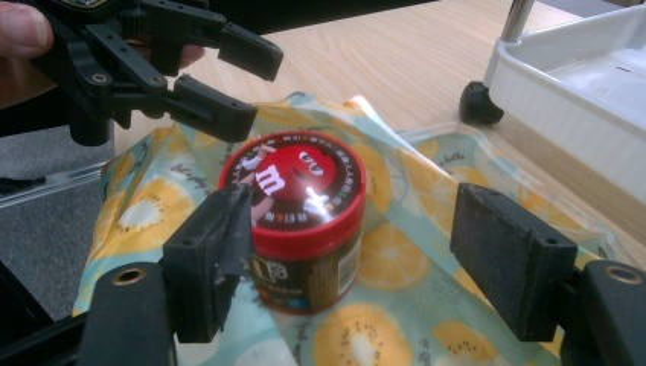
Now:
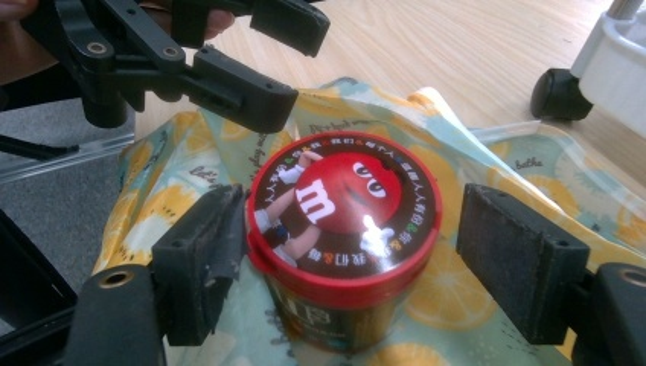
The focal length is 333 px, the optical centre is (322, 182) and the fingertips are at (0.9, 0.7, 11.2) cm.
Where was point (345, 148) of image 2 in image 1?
[293, 143]
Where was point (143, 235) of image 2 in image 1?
[135, 215]
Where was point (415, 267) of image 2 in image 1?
[345, 221]
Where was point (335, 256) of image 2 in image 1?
[285, 216]
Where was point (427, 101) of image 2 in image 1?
[356, 105]
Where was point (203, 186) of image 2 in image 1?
[182, 179]
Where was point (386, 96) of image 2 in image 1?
[325, 103]
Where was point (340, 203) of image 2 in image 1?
[289, 180]
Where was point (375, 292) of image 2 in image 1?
[316, 241]
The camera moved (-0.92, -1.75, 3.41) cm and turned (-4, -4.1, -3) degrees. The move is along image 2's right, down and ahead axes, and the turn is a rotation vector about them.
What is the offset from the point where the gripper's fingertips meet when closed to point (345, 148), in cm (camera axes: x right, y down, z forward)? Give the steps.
Same point in image 1: (293, 143)
Lens distortion: small
Corrected for the turn = (293, 143) rotated by (4, 4.1, 3) degrees = (319, 119)
Disparity in y = 119 − 148 = -29 px
Pixels from centre = 119 − 182 = -63 px
Depth = (focal length × move down − pixels from centre × move ahead) / disparity = (333 × (-1.75) − (-63) × 3.41) / (-29) = (-582.75 − (-214.83)) / (-29) = -367.92 / (-29) = 12.7 cm
Right of the camera = (x − centre x) × depth / focal length = (345 − 322) × 12.7 / 333 = 0.9 cm
Down from the camera = (y − centre y) × depth / focal length = (148 − 182) × 12.7 / 333 = -1.3 cm
From the fingertips = (right, down, depth) − fingertips = (0.9, -1.3, 12.7) − (0.9, 0.7, 11.2) = (0.0, -2.0, 1.5) cm
Between the fingers? no
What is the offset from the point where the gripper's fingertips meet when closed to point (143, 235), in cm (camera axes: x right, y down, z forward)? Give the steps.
Same point in image 1: (135, 215)
Lens distortion: small
Corrected for the turn = (135, 215) rotated by (4, 4.1, 3) degrees = (165, 182)
Disparity in y = 182 − 235 = -53 px
Pixels from centre = 182 − 182 = 0 px
Depth = (focal length × move down − pixels from centre × move ahead) / disparity = (333 × (-1.75) − 0 × 3.41) / (-53) = (-582.75 − 0) / (-53) = -582.75 / (-53) = 11.0 cm
Right of the camera = (x − centre x) × depth / focal length = (143 − 322) × 11.0 / 333 = -5.9 cm
Down from the camera = (y − centre y) × depth / focal length = (235 − 182) × 11.0 / 333 = 1.8 cm
From the fingertips = (right, down, depth) − fingertips = (-5.9, 1.8, 11.0) − (0.9, 0.7, 11.2) = (-6.8, 1.1, -0.2) cm
Between the fingers? no
